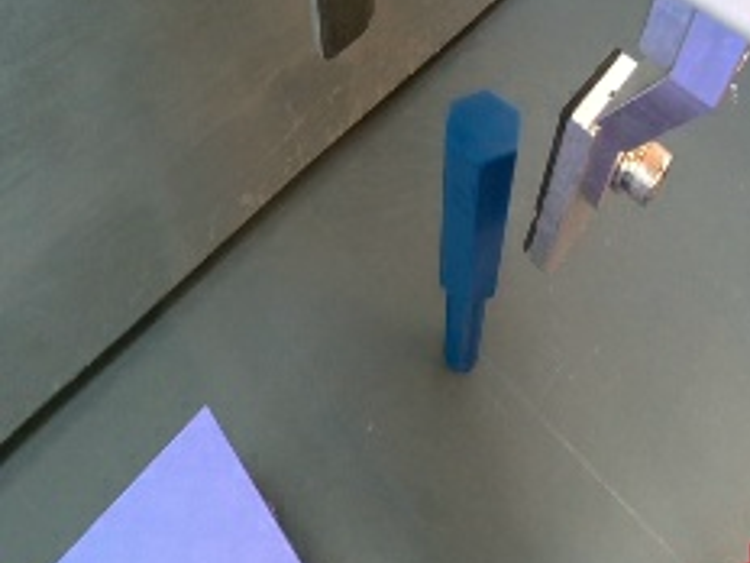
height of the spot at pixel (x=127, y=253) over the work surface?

About 1.0 in

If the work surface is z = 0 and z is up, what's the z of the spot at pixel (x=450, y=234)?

About 2.8 in

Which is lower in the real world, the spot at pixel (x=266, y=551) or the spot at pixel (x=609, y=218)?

The spot at pixel (x=609, y=218)

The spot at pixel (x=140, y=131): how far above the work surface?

About 1.9 in

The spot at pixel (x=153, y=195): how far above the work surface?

About 1.3 in

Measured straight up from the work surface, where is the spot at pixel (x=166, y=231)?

About 0.9 in

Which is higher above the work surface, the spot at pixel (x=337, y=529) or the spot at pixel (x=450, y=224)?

The spot at pixel (x=450, y=224)

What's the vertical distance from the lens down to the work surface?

About 7.8 in

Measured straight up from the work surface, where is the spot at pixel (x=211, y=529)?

About 2.1 in

